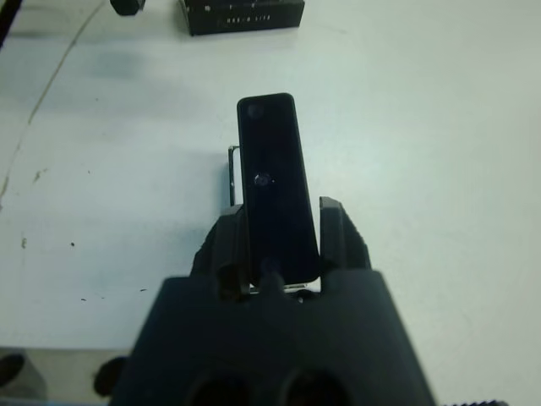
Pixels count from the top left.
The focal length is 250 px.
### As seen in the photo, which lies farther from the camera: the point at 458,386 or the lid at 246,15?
lid at 246,15

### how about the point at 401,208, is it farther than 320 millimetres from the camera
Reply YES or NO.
NO

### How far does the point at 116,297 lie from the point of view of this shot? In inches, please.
6.8

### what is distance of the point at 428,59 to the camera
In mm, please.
297

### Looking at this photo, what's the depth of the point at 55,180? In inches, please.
7.3

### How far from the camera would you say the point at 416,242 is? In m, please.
0.225

